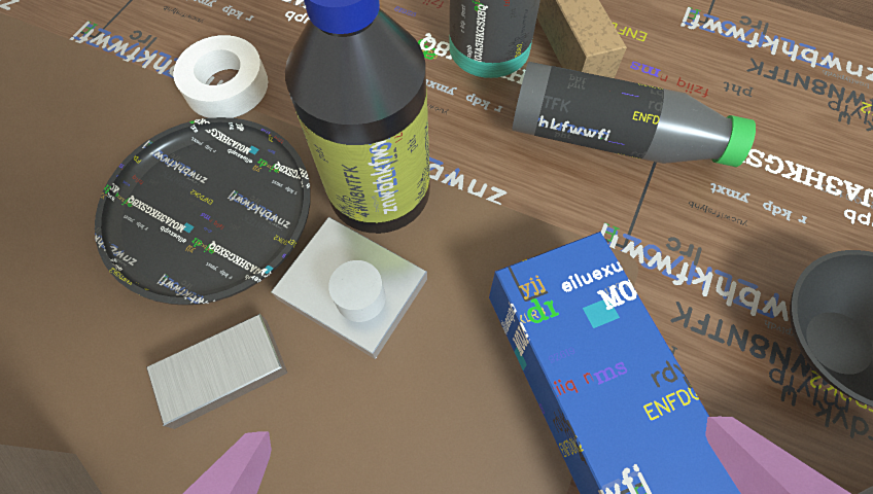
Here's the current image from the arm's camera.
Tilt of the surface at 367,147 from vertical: 1°
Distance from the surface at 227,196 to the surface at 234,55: 10.7 centimetres
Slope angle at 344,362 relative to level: 0°
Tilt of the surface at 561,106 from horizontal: 42°
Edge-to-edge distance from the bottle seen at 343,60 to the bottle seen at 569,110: 6.0 centimetres
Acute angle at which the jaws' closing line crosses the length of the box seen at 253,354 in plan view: 26°
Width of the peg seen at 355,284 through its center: 2.8 centimetres
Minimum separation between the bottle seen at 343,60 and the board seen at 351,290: 0.5 centimetres
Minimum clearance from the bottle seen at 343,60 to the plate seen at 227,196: 1.0 centimetres
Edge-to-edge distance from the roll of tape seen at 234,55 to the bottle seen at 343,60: 7.9 centimetres
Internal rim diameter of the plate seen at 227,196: 12.4 centimetres
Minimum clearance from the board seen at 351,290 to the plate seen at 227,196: 0.7 centimetres
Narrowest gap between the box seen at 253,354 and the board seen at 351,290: 1.3 centimetres
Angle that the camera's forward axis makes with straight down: 25°
